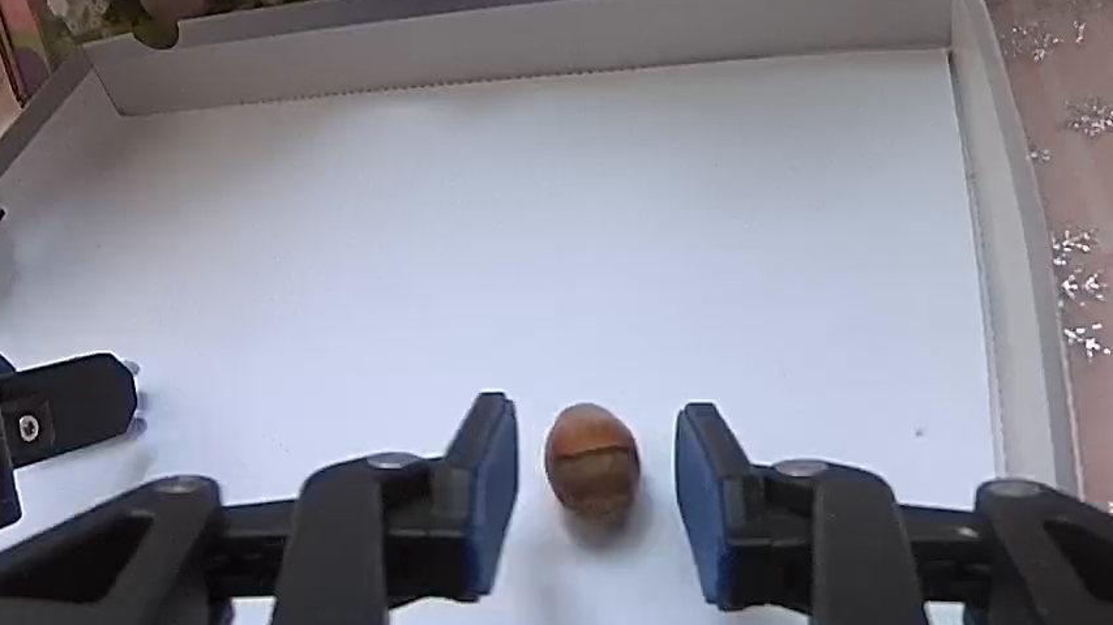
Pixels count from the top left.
Which of the brown nut at (593, 461) or the white lid would a ball rolled straight from the camera at constant speed take longer to hit, if aimed at each in turn? The white lid
Sliding a ruler held flat across the picture from its top edge downward, which of the white lid or the brown nut at (593, 461) does the ruler reach first? The white lid
